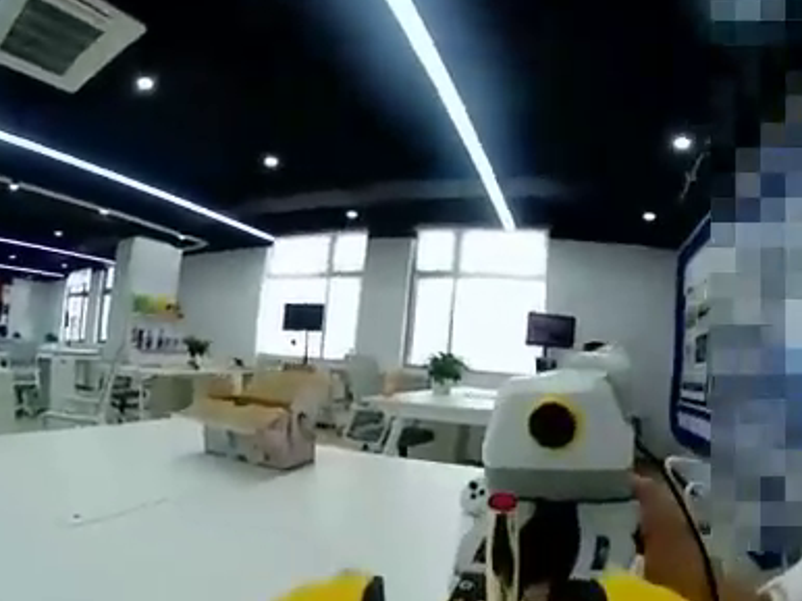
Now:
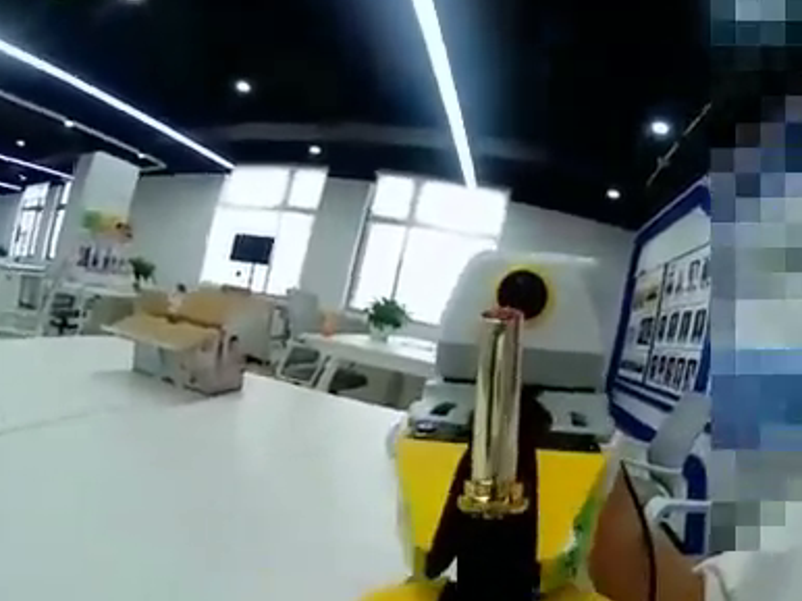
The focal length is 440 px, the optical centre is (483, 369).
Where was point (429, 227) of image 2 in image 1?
[475, 275]
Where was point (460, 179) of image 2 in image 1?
[498, 224]
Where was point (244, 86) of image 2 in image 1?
[272, 161]
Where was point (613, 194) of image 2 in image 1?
[649, 216]
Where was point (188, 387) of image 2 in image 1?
[261, 464]
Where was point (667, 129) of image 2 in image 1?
[689, 143]
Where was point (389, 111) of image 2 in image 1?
[416, 166]
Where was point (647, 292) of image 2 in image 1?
[697, 309]
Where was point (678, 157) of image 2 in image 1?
[704, 169]
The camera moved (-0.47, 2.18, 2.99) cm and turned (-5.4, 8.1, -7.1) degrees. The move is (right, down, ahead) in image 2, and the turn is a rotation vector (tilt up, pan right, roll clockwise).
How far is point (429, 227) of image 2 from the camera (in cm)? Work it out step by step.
In image 1: (475, 275)
Lens distortion: small
Without the rotation = (475, 275) rotated by (5.4, -8.1, 7.1) degrees = (426, 225)
Disparity in x = 426 - 429 = -3 px, too small to triangulate
Depth ~ 477.2 cm
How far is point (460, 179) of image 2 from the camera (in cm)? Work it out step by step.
In image 1: (498, 224)
Lens distortion: too large to triangulate
Depth ~ 470.6 cm
